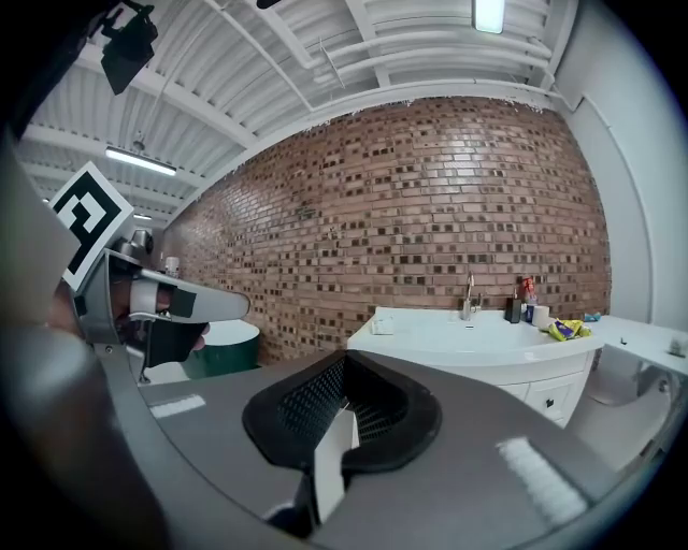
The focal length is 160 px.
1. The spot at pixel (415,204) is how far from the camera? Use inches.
Approx. 36.0 inches.
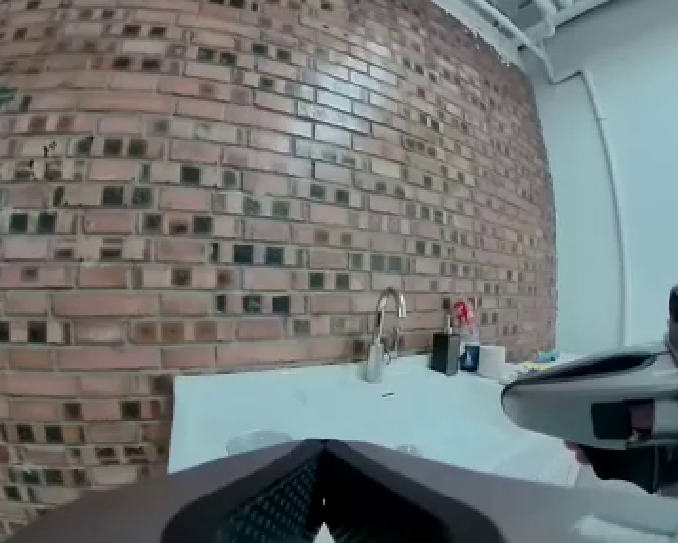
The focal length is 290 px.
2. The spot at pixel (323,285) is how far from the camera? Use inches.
Approx. 30.2 inches.
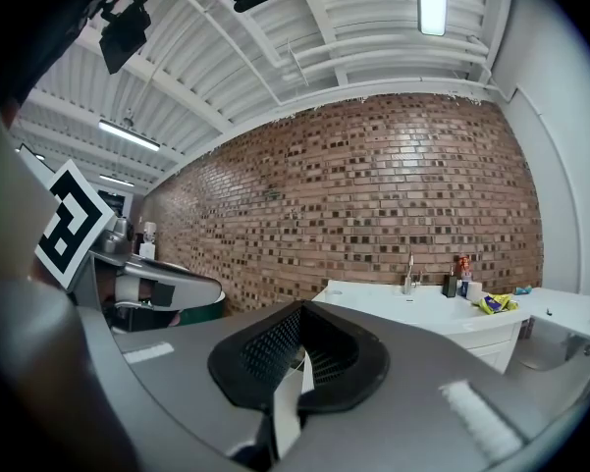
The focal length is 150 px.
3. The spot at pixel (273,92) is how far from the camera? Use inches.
Approx. 46.0 inches.
